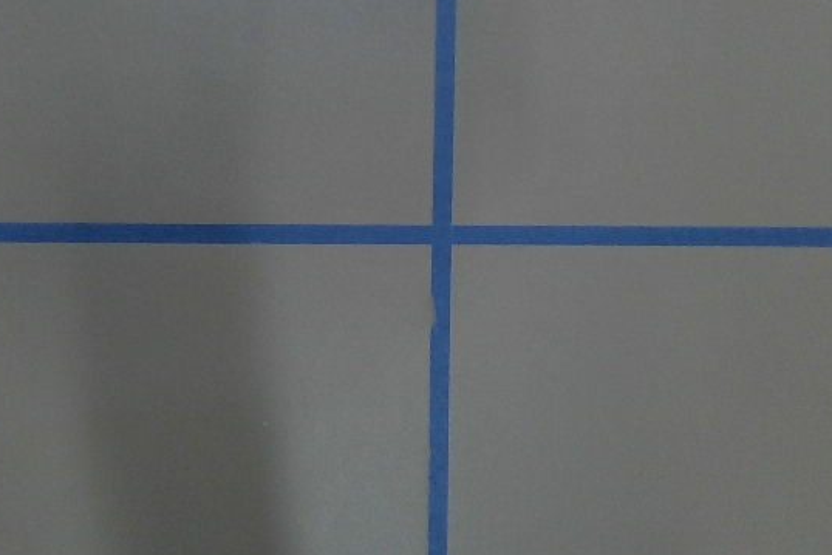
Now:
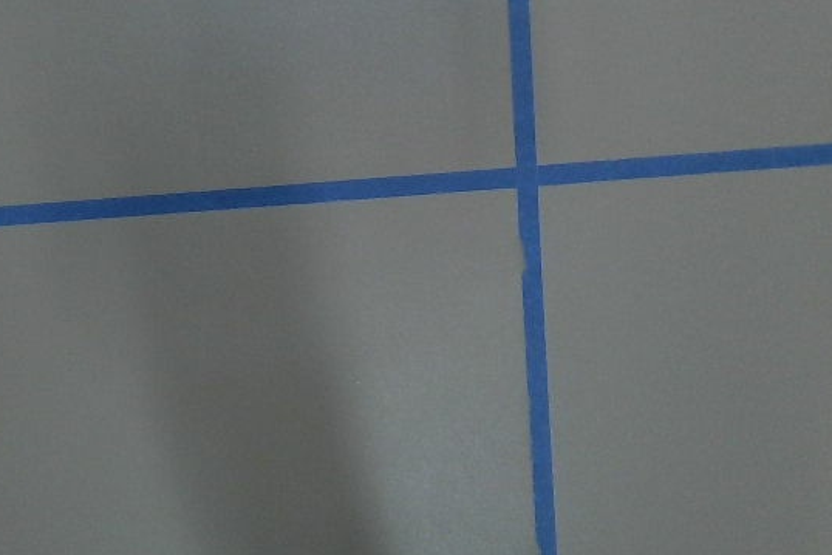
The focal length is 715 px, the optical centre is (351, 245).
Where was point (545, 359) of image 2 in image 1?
[447, 411]
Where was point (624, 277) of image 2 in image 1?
[526, 337]
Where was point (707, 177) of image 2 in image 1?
[607, 249]
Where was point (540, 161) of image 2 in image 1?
[455, 221]
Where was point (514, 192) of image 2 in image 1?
[429, 248]
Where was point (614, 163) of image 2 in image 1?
[523, 229]
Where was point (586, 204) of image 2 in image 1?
[495, 266]
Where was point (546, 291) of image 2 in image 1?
[453, 345]
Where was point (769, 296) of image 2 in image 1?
[658, 364]
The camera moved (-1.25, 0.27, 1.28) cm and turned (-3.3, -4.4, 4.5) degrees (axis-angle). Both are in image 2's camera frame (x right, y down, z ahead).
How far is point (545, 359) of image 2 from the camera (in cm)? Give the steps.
Same point in image 1: (447, 411)
Lens distortion: small
With the camera's turn undone = (447, 411) rotated by (3.3, 4.4, -4.5) degrees = (513, 360)
Disparity in x = 513 - 545 = -32 px
Pixels from centre = 513 - 351 = 162 px
Depth = (focal length * move right - pixels from centre * move ahead) / disparity = (715 * (-1.25) - 162 * 1.28) / (-32) = (-893.75 - 207.36) / (-32) = -1101.11 / (-32) = 34.4 cm
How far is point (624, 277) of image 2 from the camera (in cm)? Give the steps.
Same point in image 1: (526, 337)
Lens distortion: small
With the camera's turn undone = (526, 337) rotated by (3.3, 4.4, -4.5) degrees = (590, 281)
Disparity in x = 590 - 624 = -34 px
Pixels from centre = 590 - 351 = 239 px
Depth = (focal length * move right - pixels from centre * move ahead) / disparity = (715 * (-1.25) - 239 * 1.28) / (-34) = (-893.75 - 305.92) / (-34) = -1199.67 / (-34) = 35.3 cm
